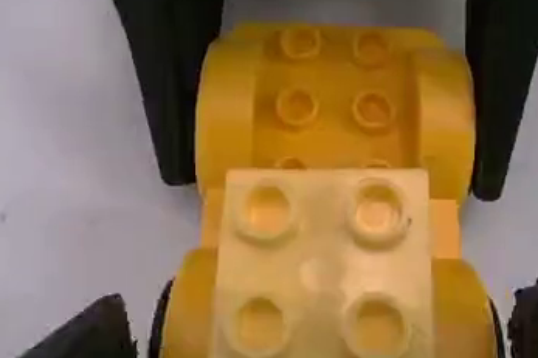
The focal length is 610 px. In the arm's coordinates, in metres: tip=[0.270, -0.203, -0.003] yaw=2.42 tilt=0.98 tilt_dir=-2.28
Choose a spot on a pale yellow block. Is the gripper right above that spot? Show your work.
Pale yellow block: pixel (321, 324)
Where the gripper would land: (323, 326)
Error right in the picture ≈ 0.000 m
Error up in the picture ≈ 0.000 m
Picture right, in the arm's axes = (cos(yaw), sin(yaw)) = (cos(2.42), sin(2.42)) = (-0.751, 0.661)
Picture up, in the arm's axes = (-sin(yaw), cos(yaw)) = (-0.661, -0.751)
Move = error right × picture right + error up × picture up = 0.000 × (-0.751, 0.661) + 0.000 × (-0.661, -0.751) = (0.000, 0.000) m
Goal = tip + move = (0.270, -0.203) + (0.000, 0.000) = (0.270, -0.203) m
Length of the move = √(0.000² + 0.000²) = 0.000 m
Lined up (within 0.02 m)? 0.000 < 0.02, so yes
